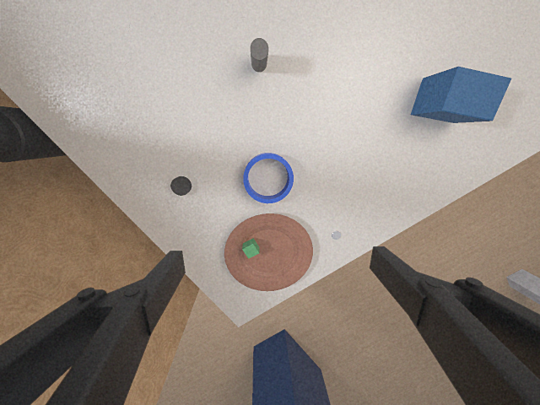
**Question:** Please give distance of the plate at 275,256 from the cap at 180,186. Roughly is fine.
**Answer:** Roughly 0.24 m in a straight line.

**Question:** Which is nearest the camera out of the block at 461,95 and the plate at 275,256?
**Answer:** It looks like the block is nearer.

**Question:** is the cylinder at 259,54 more distant from the lens than the cap at 180,186
Yes or no?
**Answer:** No.

**Question:** Depth of the coin at 336,234 from the viewer? Roughly is fine.
**Answer:** That's 0.45 m.

**Question:** Which object has the greater depth, the point at 54,202 or the point at 92,143?
**Answer:** The point at 54,202 is farther.

**Question:** i need the depth for the cube at 251,248
Roughly is fine.
**Answer:** Estimated at 0.42 m.

**Question:** Can you tell me whether the point at 303,310 or the point at 390,89 is closer to the camera?
**Answer:** The point at 390,89, by the look of it.

**Question:** Quick one: depth of the point at 338,133? Roughly is fine.
**Answer:** About 0.39 m from the camera.

